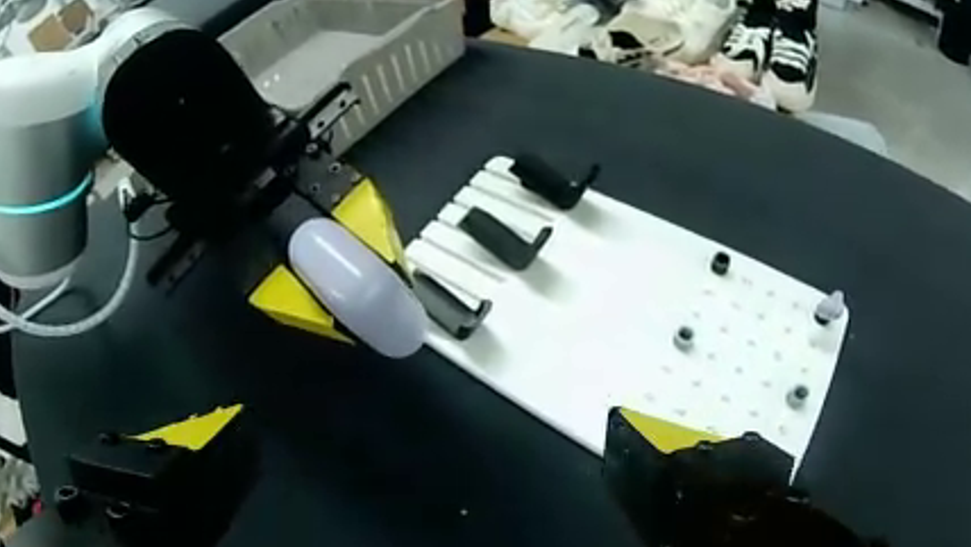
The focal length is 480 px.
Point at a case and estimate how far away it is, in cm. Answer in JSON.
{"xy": [352, 289], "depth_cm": 14.3}
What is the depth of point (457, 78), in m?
0.51
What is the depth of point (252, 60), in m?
0.66
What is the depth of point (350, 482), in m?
0.26
